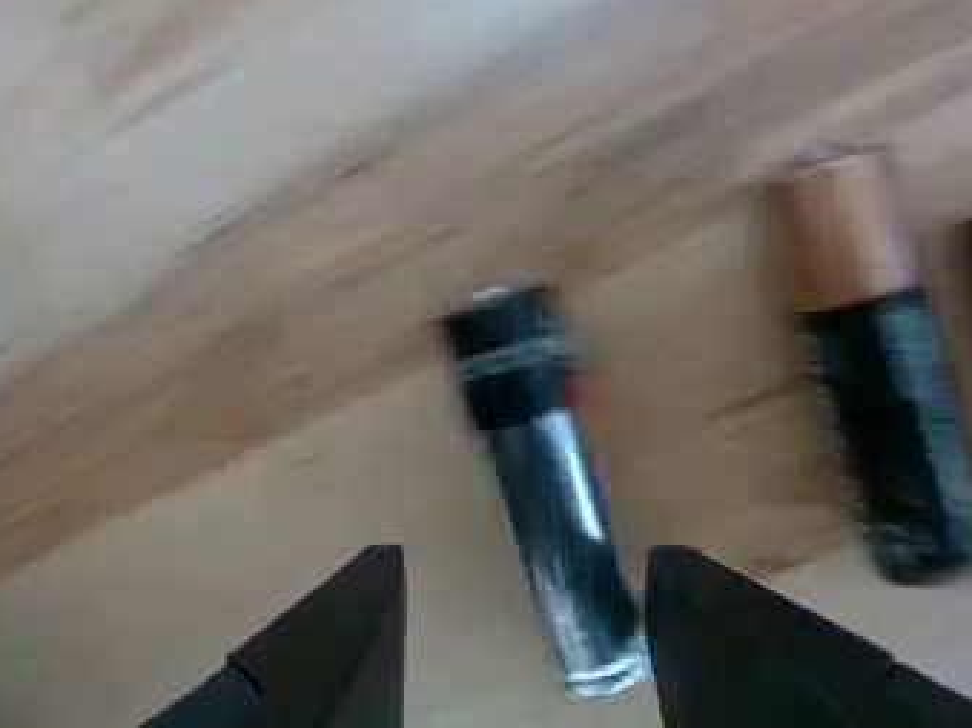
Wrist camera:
If the photo is rotated 180 degrees, on which side of the black-and-silver battery located at <506, 336> does the copper-topped battery located at <838, 213> appear, right or left?
Left
If the copper-topped battery located at <838, 213> were shoved straight toward the black-and-silver battery located at <506, 336>, which way would it slide in the camera's view, right or left?
Left
